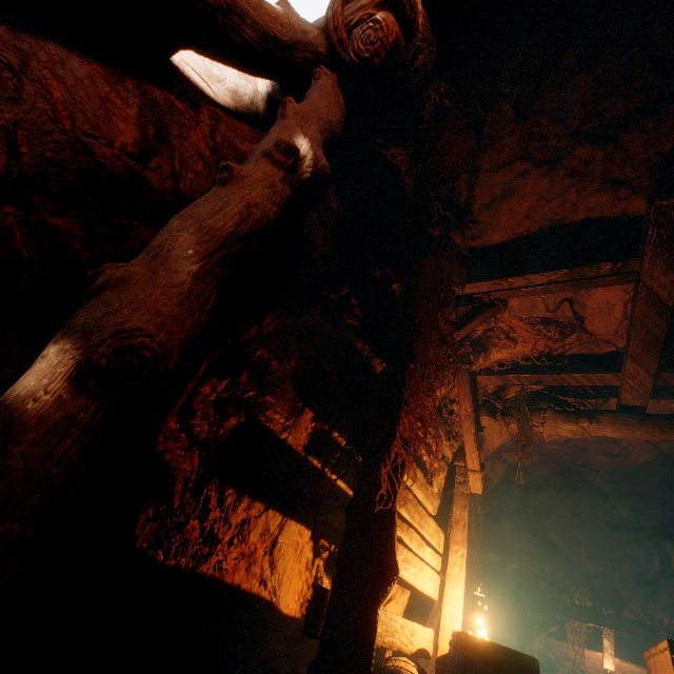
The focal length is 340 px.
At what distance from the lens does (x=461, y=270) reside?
138 inches

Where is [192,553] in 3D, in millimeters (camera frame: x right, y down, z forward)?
(-777, 1161, 1809)

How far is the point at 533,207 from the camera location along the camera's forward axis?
329 centimetres

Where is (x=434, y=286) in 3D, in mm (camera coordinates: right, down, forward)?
(926, -476, 3205)

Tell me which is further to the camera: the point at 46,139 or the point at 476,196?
the point at 476,196

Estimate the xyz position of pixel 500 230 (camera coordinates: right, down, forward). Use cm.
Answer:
(172, -112, 354)

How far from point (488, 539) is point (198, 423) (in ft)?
31.2

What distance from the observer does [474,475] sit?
4.61 m

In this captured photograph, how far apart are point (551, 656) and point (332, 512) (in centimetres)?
1582

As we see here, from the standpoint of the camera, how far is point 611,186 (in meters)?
2.97

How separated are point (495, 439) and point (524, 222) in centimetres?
409

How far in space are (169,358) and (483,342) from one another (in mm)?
4207

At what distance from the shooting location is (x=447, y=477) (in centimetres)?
498

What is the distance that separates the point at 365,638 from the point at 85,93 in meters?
2.94

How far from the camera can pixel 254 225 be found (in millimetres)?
1490

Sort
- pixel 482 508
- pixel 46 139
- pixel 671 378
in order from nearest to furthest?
1. pixel 46 139
2. pixel 671 378
3. pixel 482 508

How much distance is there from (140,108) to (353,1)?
2079 millimetres

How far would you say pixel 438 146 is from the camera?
248cm

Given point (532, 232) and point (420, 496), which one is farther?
point (420, 496)

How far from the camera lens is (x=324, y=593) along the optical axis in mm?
2117

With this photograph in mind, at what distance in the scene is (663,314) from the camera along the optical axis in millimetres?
3318

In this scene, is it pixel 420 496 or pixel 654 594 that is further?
pixel 654 594

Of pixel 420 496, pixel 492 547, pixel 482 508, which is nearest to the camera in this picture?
pixel 420 496
